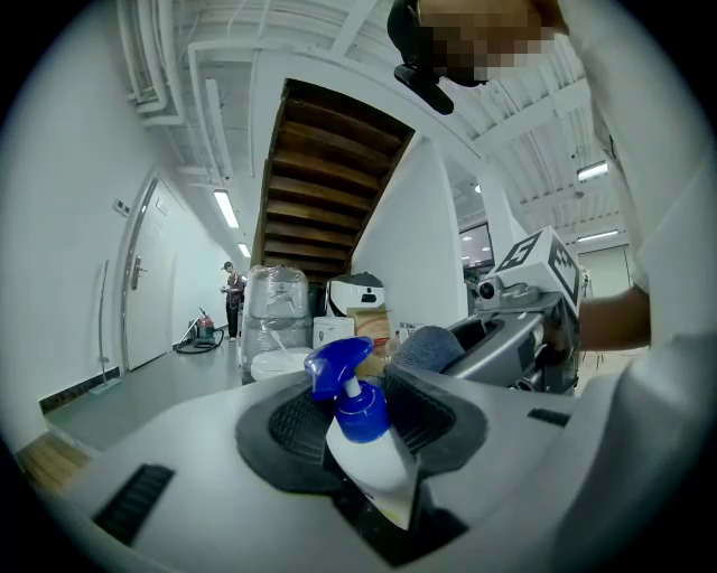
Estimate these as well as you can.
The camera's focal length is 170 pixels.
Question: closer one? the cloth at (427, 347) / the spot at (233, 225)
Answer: the cloth at (427, 347)

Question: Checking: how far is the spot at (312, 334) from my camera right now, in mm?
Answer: 1394 mm

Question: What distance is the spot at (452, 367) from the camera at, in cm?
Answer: 9.5 cm

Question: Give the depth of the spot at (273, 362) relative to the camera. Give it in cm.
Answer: 90.5 cm

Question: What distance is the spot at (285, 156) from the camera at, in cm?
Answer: 129.5 cm

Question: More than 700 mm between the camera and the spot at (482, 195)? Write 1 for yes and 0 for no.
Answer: 1

